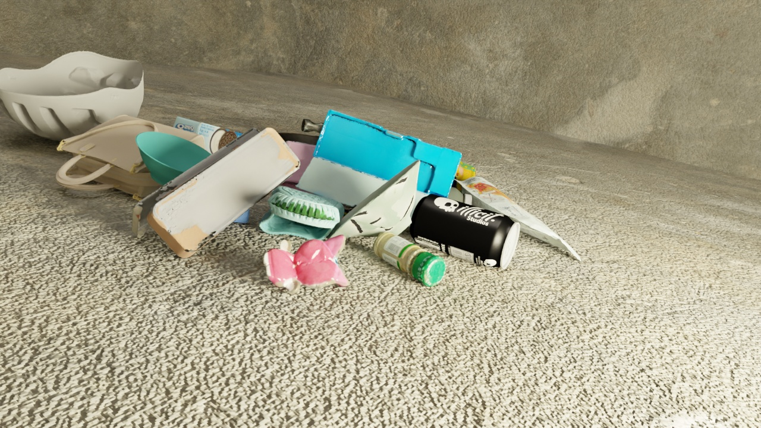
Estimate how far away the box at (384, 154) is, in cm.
93.1
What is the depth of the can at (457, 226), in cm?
80.6
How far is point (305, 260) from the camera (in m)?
0.611
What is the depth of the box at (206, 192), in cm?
71.8
